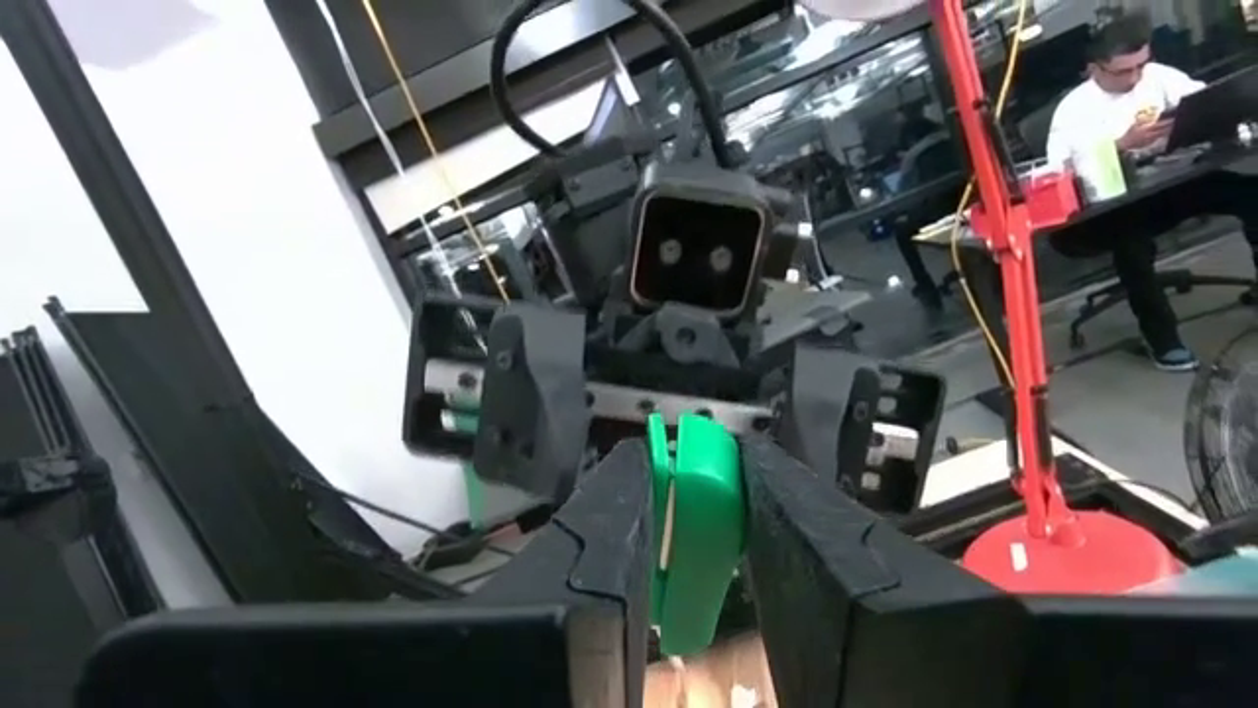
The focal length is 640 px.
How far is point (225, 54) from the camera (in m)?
3.271
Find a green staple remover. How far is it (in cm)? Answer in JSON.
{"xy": [696, 474], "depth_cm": 9.4}
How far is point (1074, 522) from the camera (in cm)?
51.2
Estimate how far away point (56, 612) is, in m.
0.669
